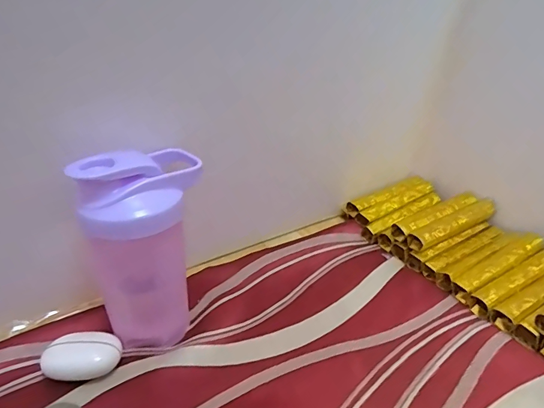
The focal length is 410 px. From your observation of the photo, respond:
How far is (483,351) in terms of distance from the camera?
38.3 cm

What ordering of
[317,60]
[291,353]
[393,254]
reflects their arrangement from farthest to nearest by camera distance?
[393,254]
[317,60]
[291,353]

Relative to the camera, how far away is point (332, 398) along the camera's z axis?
1.103 ft

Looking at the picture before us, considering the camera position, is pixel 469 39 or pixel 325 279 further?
pixel 469 39

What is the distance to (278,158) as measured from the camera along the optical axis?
496 millimetres

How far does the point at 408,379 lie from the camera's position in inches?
13.99

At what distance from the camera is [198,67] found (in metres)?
0.301

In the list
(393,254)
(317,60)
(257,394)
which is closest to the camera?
(257,394)

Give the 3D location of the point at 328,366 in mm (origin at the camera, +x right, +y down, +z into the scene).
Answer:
(50, 145, 366)

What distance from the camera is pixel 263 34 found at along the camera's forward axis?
1.117 ft

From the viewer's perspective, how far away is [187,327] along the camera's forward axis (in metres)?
0.403

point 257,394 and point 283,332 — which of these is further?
point 283,332

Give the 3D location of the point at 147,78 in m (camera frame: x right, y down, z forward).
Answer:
(-0.082, -0.083, 0.269)

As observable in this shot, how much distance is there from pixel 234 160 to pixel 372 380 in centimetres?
26.1

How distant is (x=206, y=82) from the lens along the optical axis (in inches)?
12.96

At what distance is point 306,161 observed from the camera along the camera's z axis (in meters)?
0.524

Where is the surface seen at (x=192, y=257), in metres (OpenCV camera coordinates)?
(-0.102, 0.068, 0.521)

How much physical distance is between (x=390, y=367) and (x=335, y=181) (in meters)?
0.268

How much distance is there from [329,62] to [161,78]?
23.2 cm

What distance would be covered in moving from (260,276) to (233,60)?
0.238m

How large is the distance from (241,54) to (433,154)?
1.260 ft

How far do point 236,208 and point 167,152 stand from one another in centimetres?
15.7
